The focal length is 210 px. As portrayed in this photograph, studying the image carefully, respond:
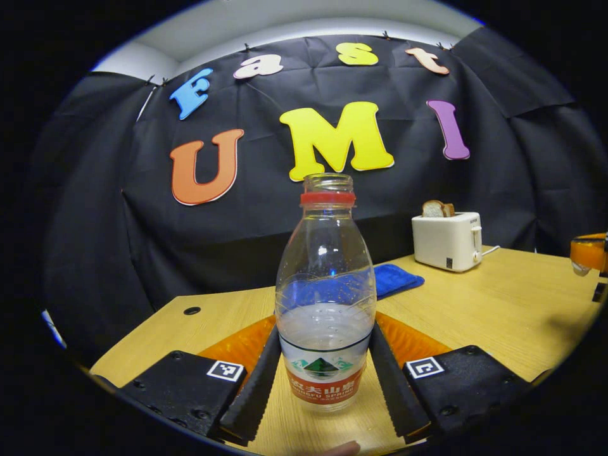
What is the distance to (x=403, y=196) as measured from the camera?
580 millimetres

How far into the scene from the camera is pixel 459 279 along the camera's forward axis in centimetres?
35.1

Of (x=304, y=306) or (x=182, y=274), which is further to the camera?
(x=182, y=274)

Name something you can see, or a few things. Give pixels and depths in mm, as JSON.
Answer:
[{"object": "bottle", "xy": [325, 291], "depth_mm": 94}]

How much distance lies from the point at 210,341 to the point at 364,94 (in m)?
0.95

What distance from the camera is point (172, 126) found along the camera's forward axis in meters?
0.62

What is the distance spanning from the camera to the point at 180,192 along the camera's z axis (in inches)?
23.51

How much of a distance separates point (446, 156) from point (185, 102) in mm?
1115

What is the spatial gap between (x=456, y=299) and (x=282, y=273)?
1.202 feet

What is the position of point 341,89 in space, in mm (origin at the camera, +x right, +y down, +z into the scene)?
(121, -594, 586)

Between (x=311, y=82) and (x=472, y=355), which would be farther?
(x=311, y=82)

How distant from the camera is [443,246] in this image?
1.393ft

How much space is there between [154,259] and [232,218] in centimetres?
37.6

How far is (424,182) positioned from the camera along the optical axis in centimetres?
57.0

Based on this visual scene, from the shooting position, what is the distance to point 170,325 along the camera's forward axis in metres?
0.36

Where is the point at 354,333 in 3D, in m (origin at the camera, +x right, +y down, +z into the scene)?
(0.025, 0.064, 0.092)

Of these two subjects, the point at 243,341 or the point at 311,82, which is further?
the point at 311,82

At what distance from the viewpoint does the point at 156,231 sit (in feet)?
1.93
